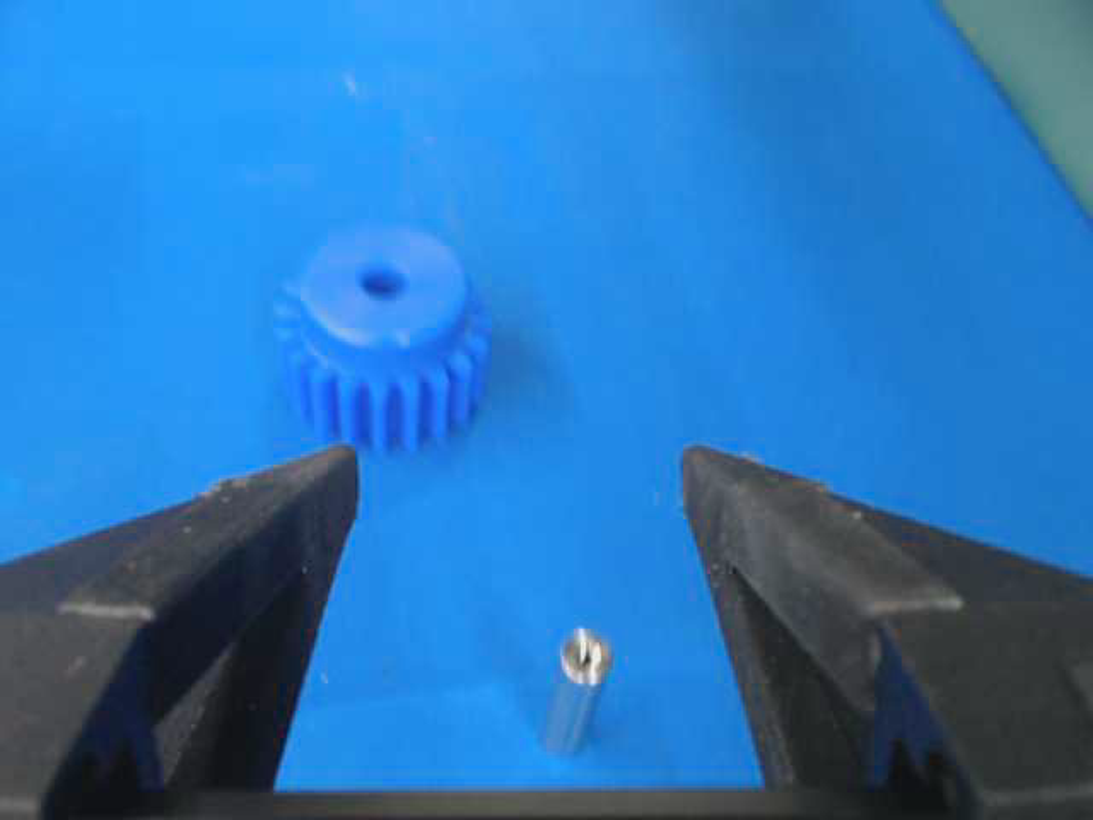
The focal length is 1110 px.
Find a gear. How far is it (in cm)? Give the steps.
Location: (381, 323)
Edges: (383, 229), (383, 450)
Span in the image = 450 - 229 = 221 px
True span ≈ 6.5 cm
Distance = focal length × true span / span in the image = 1110 × 6.5 / 221 = 32.6 cm
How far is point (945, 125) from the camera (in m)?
0.45
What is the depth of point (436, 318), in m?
0.31
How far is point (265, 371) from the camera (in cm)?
34.4
